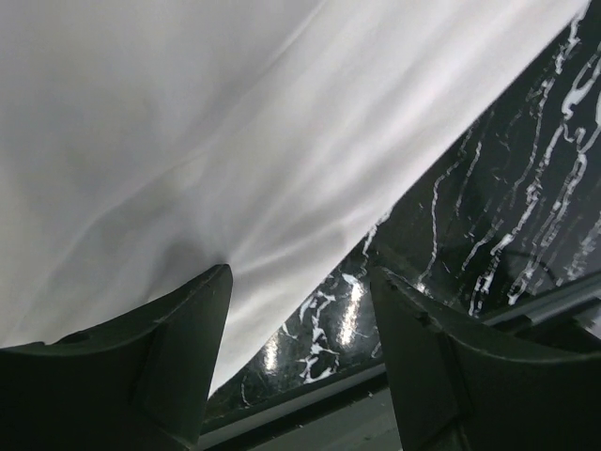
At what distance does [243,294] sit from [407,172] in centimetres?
9.8

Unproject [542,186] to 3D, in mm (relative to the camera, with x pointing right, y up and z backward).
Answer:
(169, 30, -255)

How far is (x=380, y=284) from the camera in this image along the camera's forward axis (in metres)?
0.140

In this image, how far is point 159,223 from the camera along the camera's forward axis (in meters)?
0.132

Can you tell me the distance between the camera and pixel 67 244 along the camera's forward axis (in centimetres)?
11.9

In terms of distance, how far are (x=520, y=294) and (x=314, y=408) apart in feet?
0.728

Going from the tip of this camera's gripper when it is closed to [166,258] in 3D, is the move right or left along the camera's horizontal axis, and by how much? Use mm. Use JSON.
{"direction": "left", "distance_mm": 50}

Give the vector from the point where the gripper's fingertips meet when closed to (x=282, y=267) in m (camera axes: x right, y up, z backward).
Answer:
(-0.007, 0.002, -0.019)

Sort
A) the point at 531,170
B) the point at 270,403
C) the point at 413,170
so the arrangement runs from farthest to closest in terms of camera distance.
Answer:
the point at 531,170 → the point at 270,403 → the point at 413,170

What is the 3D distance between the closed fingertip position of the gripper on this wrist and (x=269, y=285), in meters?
0.025

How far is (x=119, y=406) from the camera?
0.067 m

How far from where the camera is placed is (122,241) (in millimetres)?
129

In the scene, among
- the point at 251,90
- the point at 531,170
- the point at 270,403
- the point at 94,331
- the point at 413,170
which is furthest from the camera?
the point at 531,170

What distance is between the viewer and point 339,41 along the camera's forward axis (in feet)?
0.421

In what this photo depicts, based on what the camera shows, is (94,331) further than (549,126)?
No

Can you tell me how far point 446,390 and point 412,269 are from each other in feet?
0.502

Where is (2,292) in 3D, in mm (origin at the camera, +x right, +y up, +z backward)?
(-94, -20, -113)

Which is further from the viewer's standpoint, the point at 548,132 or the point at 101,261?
the point at 548,132

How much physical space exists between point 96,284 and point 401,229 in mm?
146

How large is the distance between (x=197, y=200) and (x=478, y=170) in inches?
6.28

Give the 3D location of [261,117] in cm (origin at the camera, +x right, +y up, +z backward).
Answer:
(-1.4, 3.9, -12.9)

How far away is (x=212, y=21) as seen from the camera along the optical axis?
0.106 meters

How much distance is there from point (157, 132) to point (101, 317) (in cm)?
7.4

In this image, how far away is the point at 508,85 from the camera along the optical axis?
0.184 metres

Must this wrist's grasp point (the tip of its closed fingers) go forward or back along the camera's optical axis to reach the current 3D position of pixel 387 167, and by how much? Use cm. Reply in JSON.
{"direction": "forward", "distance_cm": 2.1}

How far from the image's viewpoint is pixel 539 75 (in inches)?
7.63

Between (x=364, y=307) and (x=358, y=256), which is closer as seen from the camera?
(x=358, y=256)
